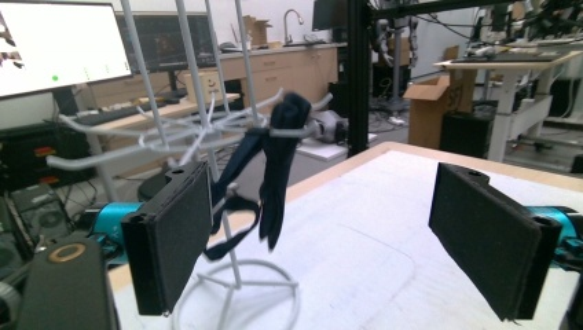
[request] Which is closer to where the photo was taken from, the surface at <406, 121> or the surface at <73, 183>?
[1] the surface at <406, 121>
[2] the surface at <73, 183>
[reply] 2
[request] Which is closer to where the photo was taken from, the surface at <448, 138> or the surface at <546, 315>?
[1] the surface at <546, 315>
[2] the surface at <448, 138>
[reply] 1
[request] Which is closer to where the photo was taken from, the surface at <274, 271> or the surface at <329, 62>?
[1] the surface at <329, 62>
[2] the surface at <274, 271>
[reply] 2
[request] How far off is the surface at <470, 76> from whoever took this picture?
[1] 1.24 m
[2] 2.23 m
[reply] 2
